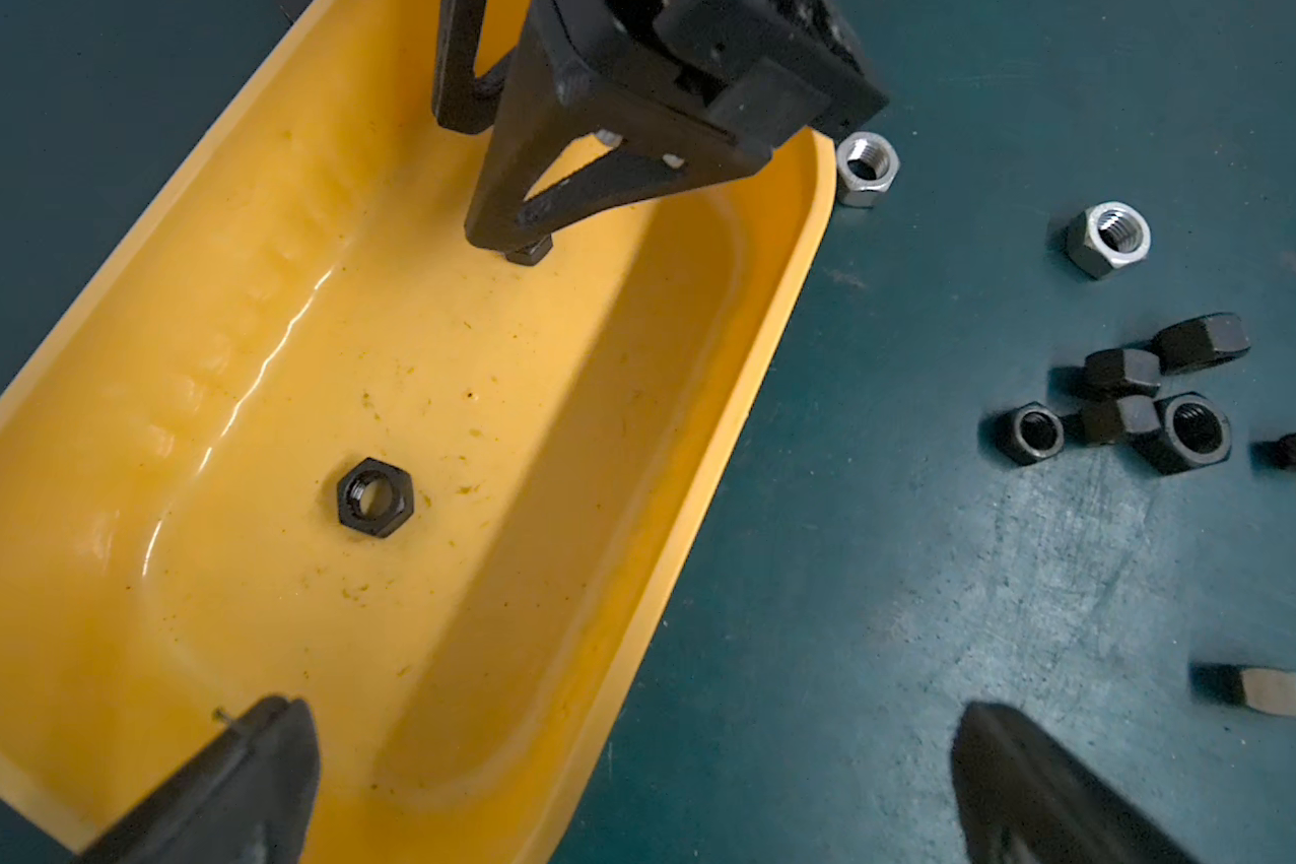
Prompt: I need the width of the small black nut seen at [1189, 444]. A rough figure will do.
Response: About 3 cm

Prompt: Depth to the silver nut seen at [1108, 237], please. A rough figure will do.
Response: About 26 cm

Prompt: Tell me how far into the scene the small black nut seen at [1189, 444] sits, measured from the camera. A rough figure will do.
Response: About 24 cm

